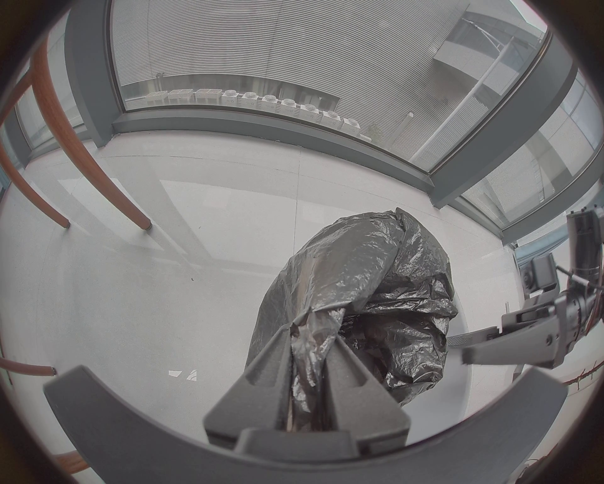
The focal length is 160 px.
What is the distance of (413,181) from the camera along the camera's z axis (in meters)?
0.638

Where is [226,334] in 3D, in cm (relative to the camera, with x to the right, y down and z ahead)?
(-14.1, 16.8, 25.8)

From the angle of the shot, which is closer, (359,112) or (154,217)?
(154,217)

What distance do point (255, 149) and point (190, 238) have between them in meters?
0.338

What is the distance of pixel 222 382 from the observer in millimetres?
222

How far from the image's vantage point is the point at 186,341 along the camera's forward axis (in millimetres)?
230

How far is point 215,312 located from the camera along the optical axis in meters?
0.268

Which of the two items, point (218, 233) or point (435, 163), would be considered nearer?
point (218, 233)

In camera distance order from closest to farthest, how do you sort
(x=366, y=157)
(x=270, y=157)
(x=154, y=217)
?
(x=154, y=217)
(x=270, y=157)
(x=366, y=157)

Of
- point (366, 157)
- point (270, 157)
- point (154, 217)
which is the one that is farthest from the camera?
point (366, 157)

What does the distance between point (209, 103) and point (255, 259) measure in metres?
0.594

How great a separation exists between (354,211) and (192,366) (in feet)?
1.760

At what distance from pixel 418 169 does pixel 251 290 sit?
86.6 centimetres

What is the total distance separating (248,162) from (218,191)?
0.131 meters

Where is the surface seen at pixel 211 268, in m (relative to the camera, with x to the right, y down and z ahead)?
(-0.183, 0.051, 0.296)

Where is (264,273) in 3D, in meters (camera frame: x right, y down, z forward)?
(-0.079, 0.062, 0.325)

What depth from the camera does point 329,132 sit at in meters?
0.544

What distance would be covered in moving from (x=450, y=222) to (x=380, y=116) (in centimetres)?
62.6

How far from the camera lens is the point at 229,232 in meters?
0.336

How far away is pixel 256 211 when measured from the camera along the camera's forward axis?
0.375 meters

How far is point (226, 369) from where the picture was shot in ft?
0.764

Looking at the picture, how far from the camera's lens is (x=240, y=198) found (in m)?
0.376

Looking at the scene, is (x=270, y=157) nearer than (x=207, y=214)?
No
